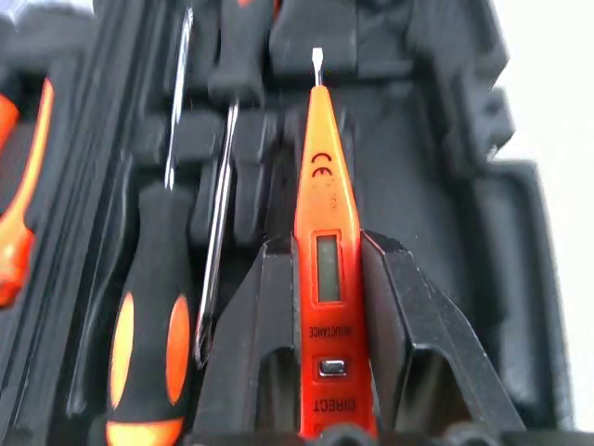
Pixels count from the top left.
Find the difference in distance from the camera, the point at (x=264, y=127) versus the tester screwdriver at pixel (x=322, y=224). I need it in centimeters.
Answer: 3.6 centimeters.
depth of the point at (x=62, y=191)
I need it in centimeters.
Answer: 12.1 centimeters.
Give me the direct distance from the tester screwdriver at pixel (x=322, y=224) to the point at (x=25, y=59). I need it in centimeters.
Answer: 14.8 centimeters.
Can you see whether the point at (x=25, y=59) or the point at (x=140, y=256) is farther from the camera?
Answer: The point at (x=25, y=59).
